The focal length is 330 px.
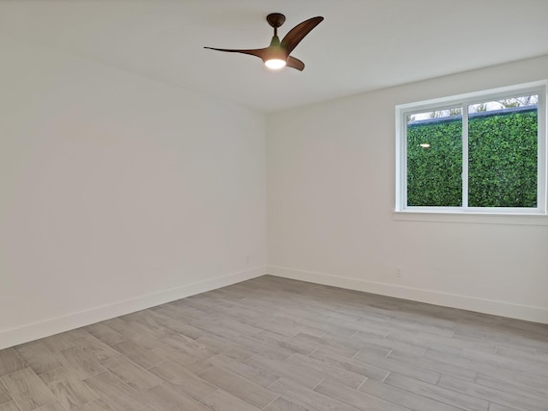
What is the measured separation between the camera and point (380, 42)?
278 centimetres

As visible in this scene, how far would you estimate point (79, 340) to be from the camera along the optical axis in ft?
8.90

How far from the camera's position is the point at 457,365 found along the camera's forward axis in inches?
92.3

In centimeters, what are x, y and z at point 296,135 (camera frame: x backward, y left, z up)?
(-481, -32, 102)

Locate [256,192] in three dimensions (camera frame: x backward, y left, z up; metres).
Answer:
(-5.04, 0.27, 0.19)

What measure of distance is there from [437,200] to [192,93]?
317 centimetres

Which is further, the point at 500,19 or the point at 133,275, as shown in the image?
the point at 133,275

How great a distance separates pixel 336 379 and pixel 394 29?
2.58 meters

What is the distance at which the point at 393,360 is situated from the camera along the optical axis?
2409 millimetres

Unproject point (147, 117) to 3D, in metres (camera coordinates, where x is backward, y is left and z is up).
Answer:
(-3.56, 1.37, 0.95)

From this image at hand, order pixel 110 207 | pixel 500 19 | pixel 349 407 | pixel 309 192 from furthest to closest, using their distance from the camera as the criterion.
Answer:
pixel 309 192
pixel 110 207
pixel 500 19
pixel 349 407

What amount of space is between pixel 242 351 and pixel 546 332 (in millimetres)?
2625

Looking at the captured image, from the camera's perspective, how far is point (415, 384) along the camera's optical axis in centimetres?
210

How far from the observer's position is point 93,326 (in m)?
3.01

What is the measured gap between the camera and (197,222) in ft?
13.5

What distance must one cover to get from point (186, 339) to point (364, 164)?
9.43 feet

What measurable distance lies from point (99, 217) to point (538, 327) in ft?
13.7

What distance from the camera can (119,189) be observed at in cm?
333

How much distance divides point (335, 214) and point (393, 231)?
79cm

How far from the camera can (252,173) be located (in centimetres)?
496

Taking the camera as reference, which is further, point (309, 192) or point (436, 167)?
point (309, 192)

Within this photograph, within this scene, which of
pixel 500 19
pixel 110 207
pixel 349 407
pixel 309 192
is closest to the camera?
pixel 349 407
